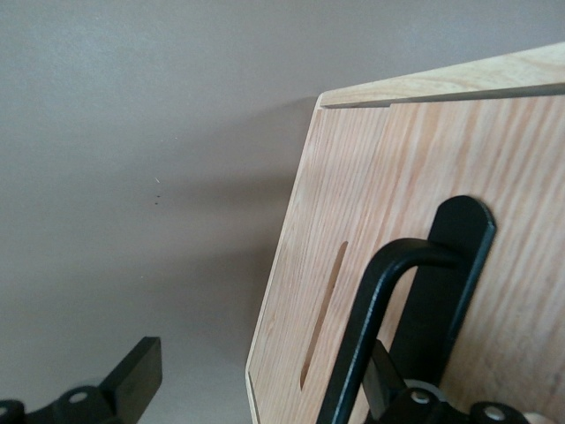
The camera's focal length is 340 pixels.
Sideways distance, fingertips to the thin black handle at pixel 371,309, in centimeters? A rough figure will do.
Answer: 4 cm right
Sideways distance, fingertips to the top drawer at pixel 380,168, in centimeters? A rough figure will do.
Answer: 7 cm right
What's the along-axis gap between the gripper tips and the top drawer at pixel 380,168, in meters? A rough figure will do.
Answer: 0.05 m
